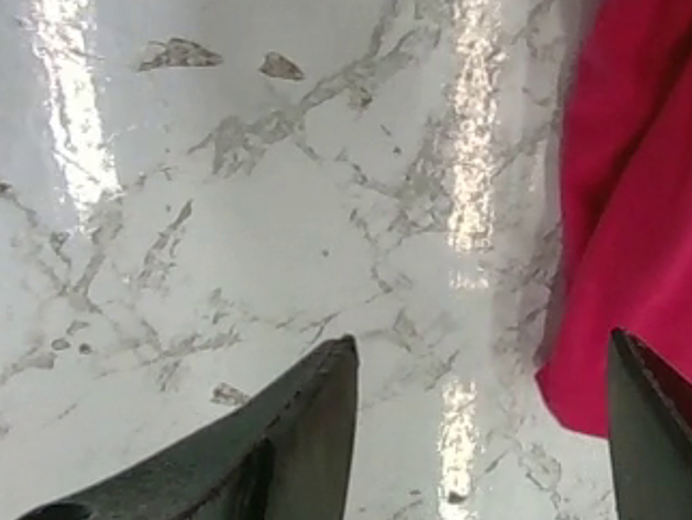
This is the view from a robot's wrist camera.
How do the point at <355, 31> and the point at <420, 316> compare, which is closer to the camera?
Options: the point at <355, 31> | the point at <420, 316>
the point at <355, 31>
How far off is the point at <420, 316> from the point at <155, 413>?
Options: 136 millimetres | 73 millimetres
73 millimetres
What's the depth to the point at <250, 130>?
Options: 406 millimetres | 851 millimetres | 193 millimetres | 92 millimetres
193 millimetres
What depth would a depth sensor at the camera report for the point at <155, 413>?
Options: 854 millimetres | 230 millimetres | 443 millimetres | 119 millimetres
230 millimetres
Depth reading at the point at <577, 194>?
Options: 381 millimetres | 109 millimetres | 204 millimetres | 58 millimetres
204 millimetres
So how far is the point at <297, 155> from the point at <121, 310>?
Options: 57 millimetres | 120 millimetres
57 millimetres
